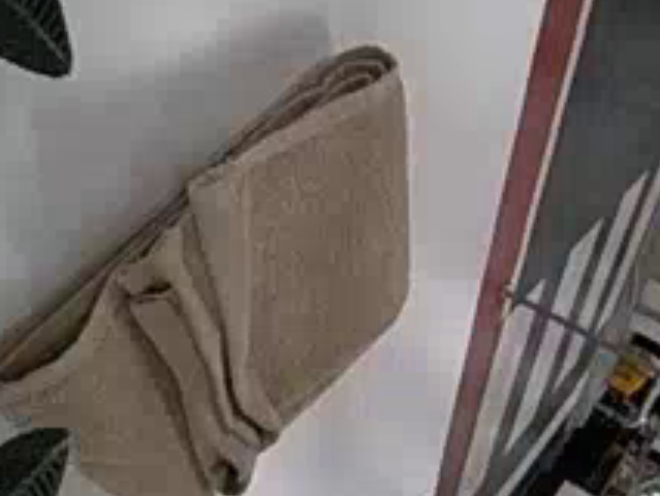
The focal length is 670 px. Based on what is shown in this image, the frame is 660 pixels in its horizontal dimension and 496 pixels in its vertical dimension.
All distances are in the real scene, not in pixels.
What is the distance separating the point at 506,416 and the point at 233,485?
5.019m

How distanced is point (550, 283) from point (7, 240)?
4391 mm

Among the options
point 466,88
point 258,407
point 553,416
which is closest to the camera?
point 258,407

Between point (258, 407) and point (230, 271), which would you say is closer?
point (230, 271)

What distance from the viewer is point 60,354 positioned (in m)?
0.253

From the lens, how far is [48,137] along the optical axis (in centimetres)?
23.5

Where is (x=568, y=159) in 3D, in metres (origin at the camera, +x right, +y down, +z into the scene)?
(1.282, -0.476, 3.585)

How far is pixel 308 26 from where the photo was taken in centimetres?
31.5

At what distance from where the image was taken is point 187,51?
266 millimetres

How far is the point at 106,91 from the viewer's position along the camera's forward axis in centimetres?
24.5

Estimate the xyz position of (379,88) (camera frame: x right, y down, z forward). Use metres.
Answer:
(0.022, -0.072, 0.303)

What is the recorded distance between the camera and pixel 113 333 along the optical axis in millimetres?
267

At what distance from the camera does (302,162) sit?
0.287m

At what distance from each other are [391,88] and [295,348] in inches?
5.56

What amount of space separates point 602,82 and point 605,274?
2665mm

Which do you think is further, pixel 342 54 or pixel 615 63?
pixel 615 63

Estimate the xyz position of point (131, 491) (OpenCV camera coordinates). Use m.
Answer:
(-0.092, 0.114, 0.313)

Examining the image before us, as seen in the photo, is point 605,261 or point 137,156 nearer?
point 137,156

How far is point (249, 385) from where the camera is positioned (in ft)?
1.064

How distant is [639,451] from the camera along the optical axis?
29.764ft

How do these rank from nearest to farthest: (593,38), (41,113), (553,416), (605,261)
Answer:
(41,113), (593,38), (605,261), (553,416)

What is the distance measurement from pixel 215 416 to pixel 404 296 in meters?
0.150

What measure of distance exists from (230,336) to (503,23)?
12.16 inches
